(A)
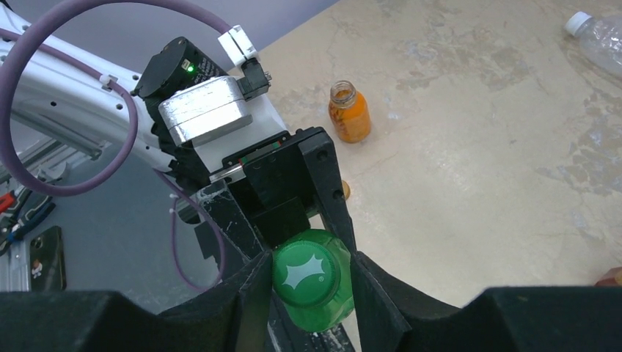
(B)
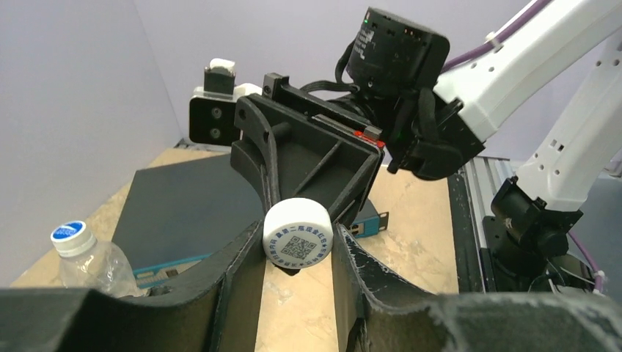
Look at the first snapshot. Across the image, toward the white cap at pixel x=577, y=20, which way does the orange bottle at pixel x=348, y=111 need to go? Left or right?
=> Right
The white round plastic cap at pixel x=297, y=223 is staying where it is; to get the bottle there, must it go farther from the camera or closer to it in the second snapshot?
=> Closer
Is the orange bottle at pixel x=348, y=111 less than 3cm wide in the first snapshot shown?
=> No
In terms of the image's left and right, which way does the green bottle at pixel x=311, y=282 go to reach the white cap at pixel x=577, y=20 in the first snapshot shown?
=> Right
